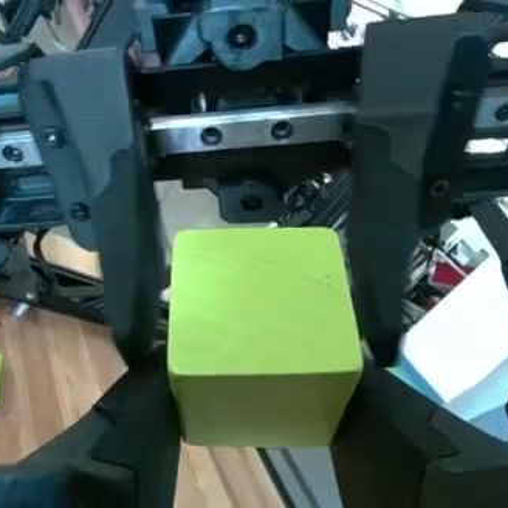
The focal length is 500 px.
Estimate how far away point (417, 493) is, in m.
0.06
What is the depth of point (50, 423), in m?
0.47
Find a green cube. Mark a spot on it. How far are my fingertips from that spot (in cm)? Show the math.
Where the fingertips would meet: pixel (252, 371), depth ≈ 11.0 cm
Green cube: pixel (264, 335), depth ≈ 8.3 cm
Forward = object depth − fingertip depth = 8.3 − 11.0 = -2.7 cm
Right of the fingertips ≈ -0.1 cm
Down from the fingertips ≈ -1.0 cm
Total distance = √(forward² + right² + down²) = √((-2.7)² + (-0.1)² + (-1.0)²) = 2.9 cm
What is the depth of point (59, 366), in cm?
54.0
